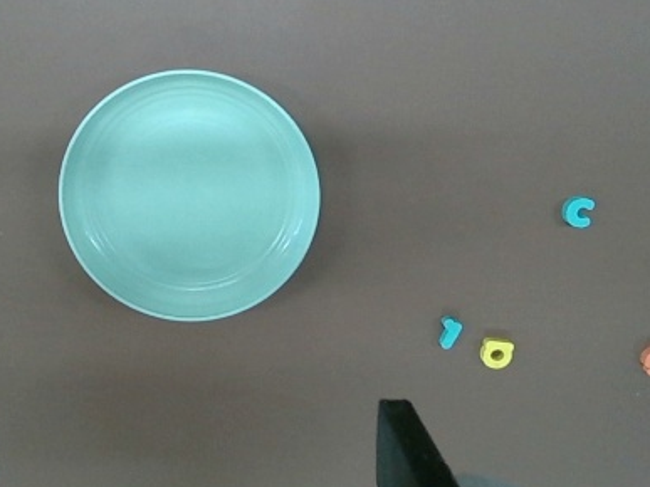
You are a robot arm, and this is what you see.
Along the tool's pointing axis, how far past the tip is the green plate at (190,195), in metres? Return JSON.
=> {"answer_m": 0.353}
